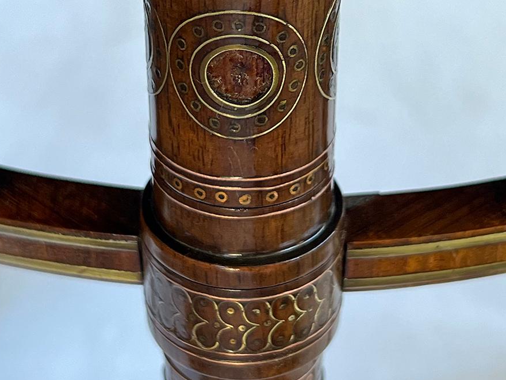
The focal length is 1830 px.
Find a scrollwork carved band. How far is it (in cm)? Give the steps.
Location: (240, 316)
Edges: (149, 314), (336, 316)
Apparent span = √((336 - 149)² + (316 - 314)²) = 187 px
Actual span ≈ 5.0 cm
Depth = focal length × actual span / apparent span = 1830 × 5.0 / 187 = 48.9 cm
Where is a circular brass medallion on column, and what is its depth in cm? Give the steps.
Location: (238, 72)
Edges: (168, 54), (302, 86)
Apparent span = √((302 - 168)² + (86 - 54)²) = 138 px
Actual span ≈ 3.4 cm
Depth = focal length × actual span / apparent span = 1830 × 3.4 / 138 = 45.1 cm
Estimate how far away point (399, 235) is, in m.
0.507
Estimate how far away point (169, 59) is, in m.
0.458
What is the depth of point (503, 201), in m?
0.522
